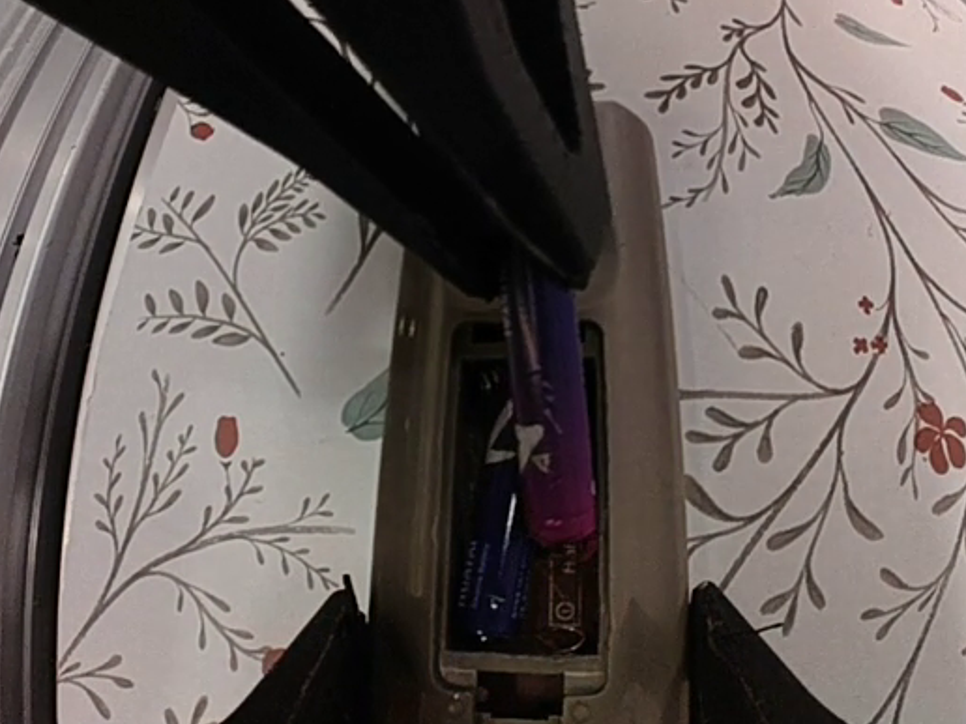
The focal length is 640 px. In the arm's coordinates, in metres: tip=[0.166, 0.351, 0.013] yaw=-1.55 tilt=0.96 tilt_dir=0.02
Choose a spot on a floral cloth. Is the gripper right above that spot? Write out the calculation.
Floral cloth: at (856, 42)
Spot straight below the gripper: (523, 617)
Gap right in the image ≈ 0.109 m
Gap up in the image ≈ 0.151 m
Image right, in the arm's axes = (cos(yaw), sin(yaw)) = (cos(-1.55), sin(-1.55)) = (0.021, -1.000)
Image up, in the arm's axes = (-sin(yaw), cos(yaw)) = (1.000, 0.021)
Move = gap right × image right + gap up × image up = 0.109 × (0.021, -1.000) + 0.151 × (1.000, 0.021) = (0.153, -0.106) m
Target = tip + move = (0.166, 0.351) + (0.153, -0.106) = (0.319, 0.245) m
Distance to move = √(0.153² + (-0.106)²) = 0.186 m
Lined up (within 0.02 m)? 0.186 ≥ 0.02, so no
